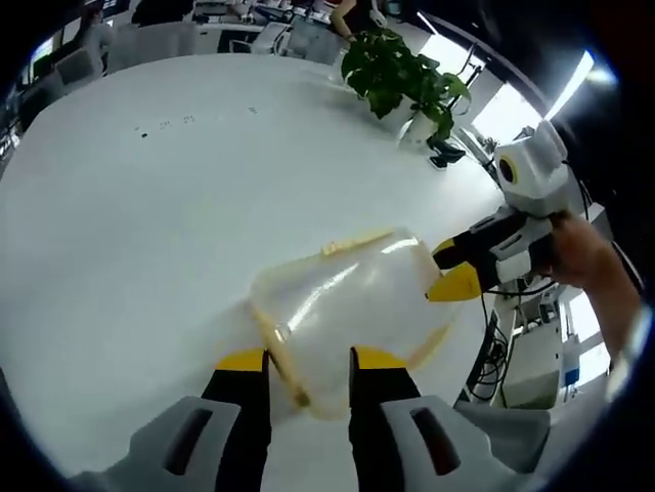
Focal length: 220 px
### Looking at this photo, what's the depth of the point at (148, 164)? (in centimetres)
19.9 centimetres

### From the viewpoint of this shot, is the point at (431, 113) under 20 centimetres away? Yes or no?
No

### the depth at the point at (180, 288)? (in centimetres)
16.1 centimetres

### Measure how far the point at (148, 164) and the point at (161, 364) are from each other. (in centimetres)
23.7 centimetres

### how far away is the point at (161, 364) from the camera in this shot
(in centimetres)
12.3 centimetres

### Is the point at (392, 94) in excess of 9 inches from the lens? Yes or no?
Yes

